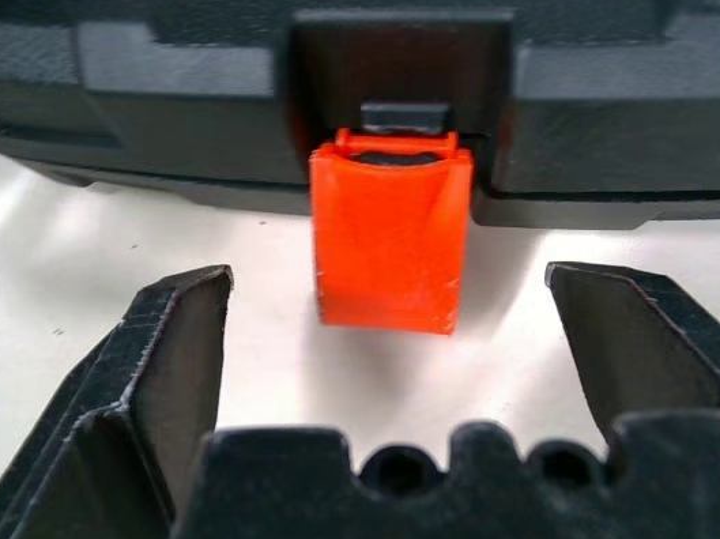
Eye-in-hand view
How far does the camera sit from the orange latch at (388, 233)? Answer in a sentence. From the lens, the orange latch at (388, 233) is about 0.096 m away.
how far away is the spot at (590, 305) from the camera in this shot
Answer in a sentence. By my estimate, the spot at (590, 305) is 0.092 m from the camera.
Tell me how far it is between the orange latch at (388, 233) and the spot at (675, 66). Reply in plain English. Straight-line distance, the orange latch at (388, 233) to the spot at (675, 66): 0.050 m.
